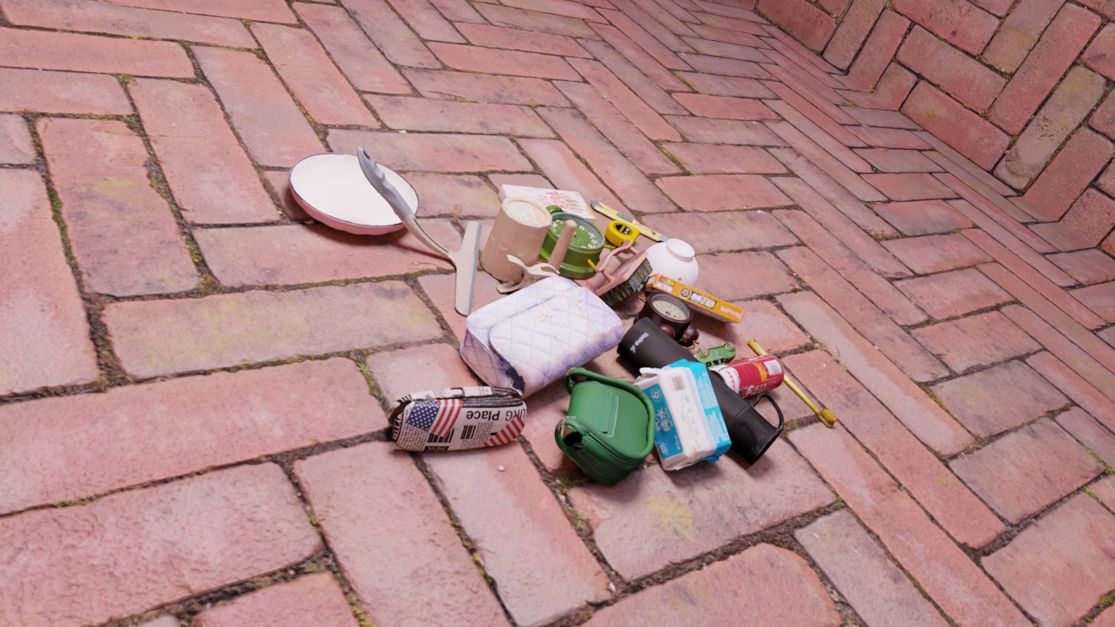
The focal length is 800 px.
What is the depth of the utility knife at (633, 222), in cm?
147.2
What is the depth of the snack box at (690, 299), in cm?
128.5
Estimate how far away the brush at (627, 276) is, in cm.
127.3
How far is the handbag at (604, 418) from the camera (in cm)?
96.3
